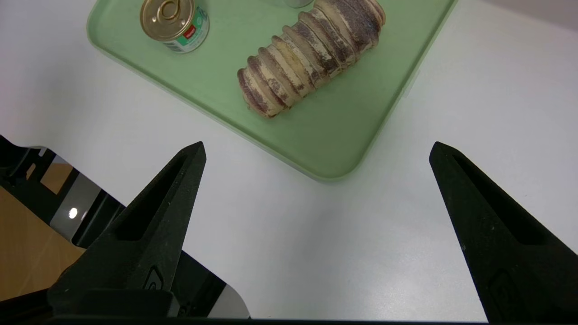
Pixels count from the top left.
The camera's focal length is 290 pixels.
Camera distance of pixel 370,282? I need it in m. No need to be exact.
0.27m
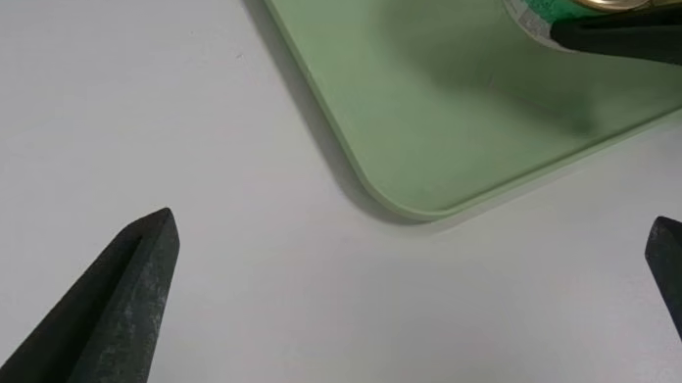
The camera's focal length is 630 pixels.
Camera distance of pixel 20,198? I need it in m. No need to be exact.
0.27m
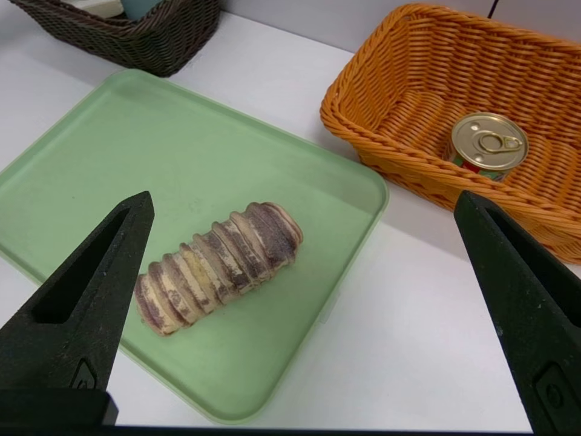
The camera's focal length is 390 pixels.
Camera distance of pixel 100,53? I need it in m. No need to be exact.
0.51m
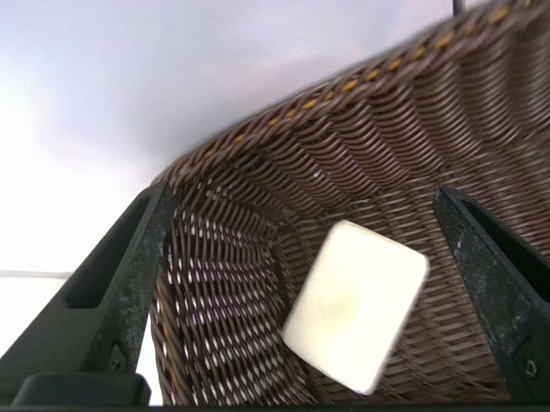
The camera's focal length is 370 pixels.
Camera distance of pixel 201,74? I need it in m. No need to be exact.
0.18m
